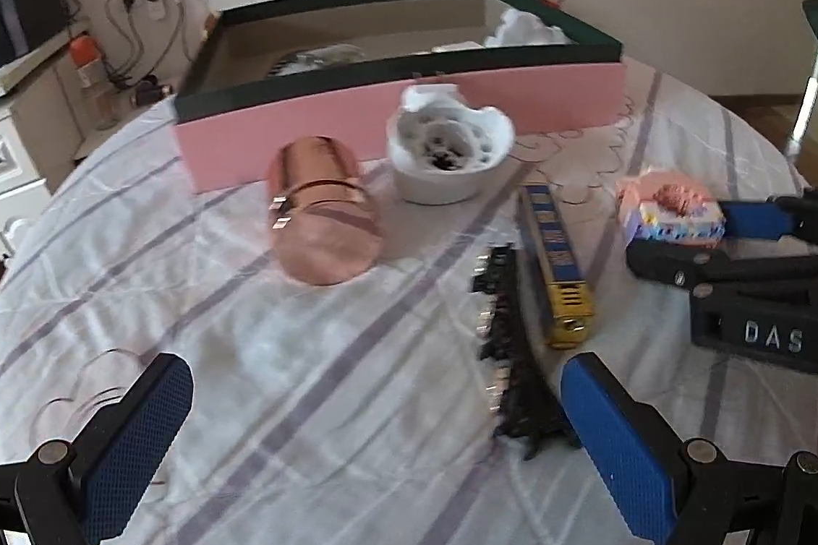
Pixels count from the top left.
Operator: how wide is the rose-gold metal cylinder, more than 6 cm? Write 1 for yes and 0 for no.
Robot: 0
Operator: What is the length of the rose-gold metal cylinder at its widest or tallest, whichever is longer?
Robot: End to end, the rose-gold metal cylinder spans about 7 cm.
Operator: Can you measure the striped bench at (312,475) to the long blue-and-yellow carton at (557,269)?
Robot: A string stretched from the striped bench to the long blue-and-yellow carton would measure 11 cm.
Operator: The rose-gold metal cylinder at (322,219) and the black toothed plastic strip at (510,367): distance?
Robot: Straight-line distance, the rose-gold metal cylinder to the black toothed plastic strip: 9 cm.
